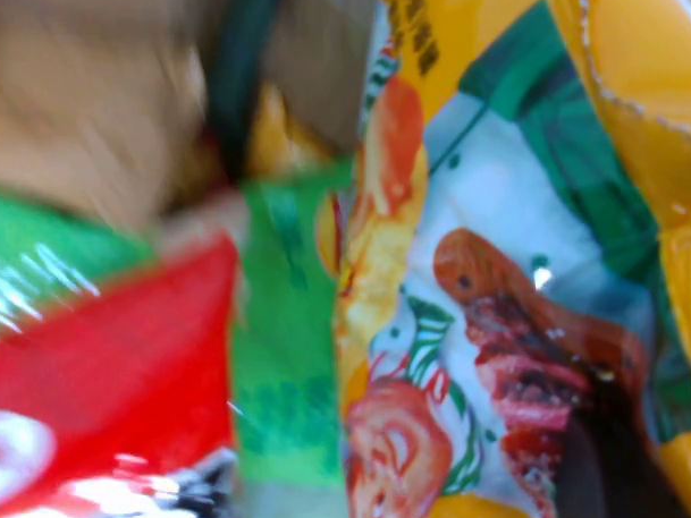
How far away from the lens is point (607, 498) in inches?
3.33

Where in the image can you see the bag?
(495, 271)

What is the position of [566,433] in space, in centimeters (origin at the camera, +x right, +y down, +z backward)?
(3.4, 2.7, -10.6)

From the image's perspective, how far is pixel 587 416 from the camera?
0.350 feet

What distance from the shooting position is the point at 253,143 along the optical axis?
28.8 centimetres

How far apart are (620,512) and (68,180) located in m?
0.206

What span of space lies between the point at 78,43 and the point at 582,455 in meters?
0.217

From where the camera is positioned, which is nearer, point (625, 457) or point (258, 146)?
point (625, 457)

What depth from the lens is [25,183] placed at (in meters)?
0.232

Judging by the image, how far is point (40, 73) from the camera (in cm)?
24.1

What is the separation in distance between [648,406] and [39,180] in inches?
8.02

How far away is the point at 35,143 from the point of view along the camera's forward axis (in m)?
0.235

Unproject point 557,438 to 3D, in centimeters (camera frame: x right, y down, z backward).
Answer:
(3.4, 2.8, -10.9)

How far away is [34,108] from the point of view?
9.30 inches

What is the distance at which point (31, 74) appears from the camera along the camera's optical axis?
0.239 metres
